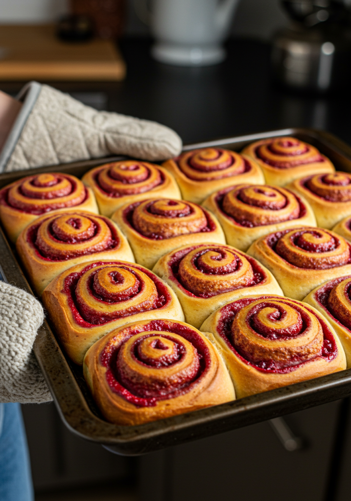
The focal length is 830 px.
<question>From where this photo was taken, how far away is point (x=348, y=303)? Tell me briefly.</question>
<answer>Point (x=348, y=303) appears at a camera distance of 49 cm.</answer>
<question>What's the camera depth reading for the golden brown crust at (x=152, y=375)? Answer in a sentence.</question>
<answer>From the viewpoint of this photo, the golden brown crust at (x=152, y=375) is 44 cm away.</answer>
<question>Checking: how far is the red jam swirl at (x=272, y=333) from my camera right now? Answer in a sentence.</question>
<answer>Seen from the camera, the red jam swirl at (x=272, y=333) lies at a depth of 46 cm.</answer>
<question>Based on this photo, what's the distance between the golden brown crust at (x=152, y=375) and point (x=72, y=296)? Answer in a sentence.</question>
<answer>The direct distance between the golden brown crust at (x=152, y=375) and point (x=72, y=296) works out to 9 cm.</answer>
